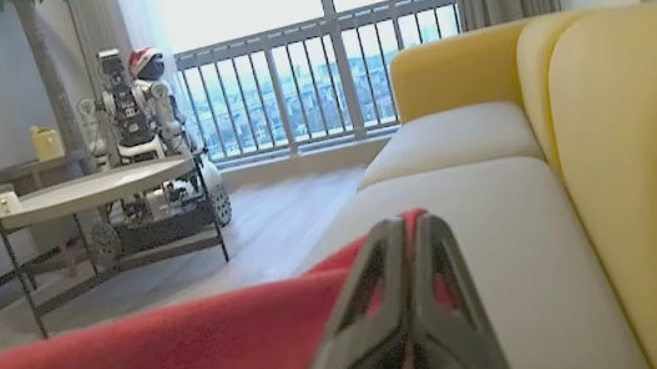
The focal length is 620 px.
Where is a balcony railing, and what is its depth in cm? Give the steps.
Location: (277, 85)
Edge pixels: (312, 20), (342, 141)
Size in the image = sqrt((342 - 312)^2 + (141 - 20)^2) = 125 px
True size: about 83.2 cm
Depth = focal length * true size / size in the image = 620 * 83.2 / 125 = 412.7 cm
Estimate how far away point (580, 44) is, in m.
1.137
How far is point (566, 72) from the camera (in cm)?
124.3
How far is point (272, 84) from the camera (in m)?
4.228
